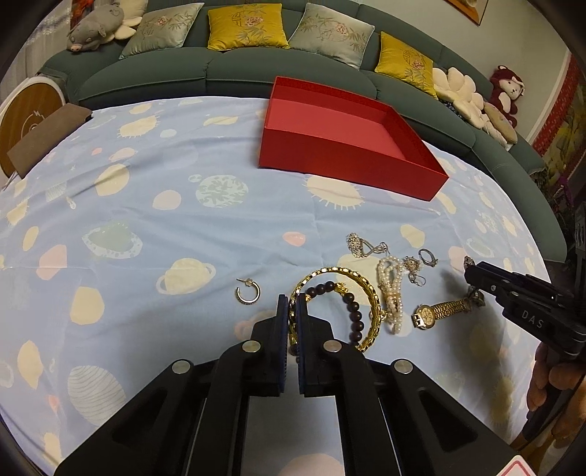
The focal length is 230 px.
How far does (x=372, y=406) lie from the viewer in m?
0.05

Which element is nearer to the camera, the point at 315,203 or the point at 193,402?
the point at 193,402

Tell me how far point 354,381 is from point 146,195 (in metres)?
0.23

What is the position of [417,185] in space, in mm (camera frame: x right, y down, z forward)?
(157, -78, 253)

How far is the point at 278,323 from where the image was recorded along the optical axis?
0.10 metres

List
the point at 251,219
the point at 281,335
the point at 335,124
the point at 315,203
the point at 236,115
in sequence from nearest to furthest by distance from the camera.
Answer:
the point at 281,335
the point at 251,219
the point at 315,203
the point at 236,115
the point at 335,124

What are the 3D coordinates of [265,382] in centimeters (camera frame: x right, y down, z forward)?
(-1.0, 4.6, 6.6)

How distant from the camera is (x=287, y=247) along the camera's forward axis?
186 mm

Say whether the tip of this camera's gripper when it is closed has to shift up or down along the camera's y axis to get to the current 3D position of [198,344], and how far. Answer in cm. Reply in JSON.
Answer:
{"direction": "down", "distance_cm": 2.9}

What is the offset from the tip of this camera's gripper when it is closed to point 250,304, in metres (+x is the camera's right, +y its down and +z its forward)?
(-0.030, 0.006, 0.023)

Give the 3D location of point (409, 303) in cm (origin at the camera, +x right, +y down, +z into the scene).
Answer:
(10.2, 5.1, 17.9)

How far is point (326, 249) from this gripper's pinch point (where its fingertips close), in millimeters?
75

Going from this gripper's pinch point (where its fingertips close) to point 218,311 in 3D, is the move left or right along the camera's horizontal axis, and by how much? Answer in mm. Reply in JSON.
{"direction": "left", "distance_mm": 51}

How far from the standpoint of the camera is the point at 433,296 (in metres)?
0.19

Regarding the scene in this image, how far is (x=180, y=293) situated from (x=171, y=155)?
6.81 inches

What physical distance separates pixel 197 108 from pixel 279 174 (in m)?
0.22

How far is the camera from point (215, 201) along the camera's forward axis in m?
0.20

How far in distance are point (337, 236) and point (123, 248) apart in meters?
0.19

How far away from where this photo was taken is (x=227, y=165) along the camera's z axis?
231mm

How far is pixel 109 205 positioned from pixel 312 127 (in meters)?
0.30

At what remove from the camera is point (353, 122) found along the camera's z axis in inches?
14.70

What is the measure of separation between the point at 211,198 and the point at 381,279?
171 millimetres

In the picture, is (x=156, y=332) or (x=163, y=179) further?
(x=163, y=179)

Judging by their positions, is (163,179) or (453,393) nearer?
(453,393)

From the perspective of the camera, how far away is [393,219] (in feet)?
0.77

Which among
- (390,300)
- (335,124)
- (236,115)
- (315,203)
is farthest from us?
(335,124)

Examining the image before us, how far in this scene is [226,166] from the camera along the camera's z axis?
9.04 inches
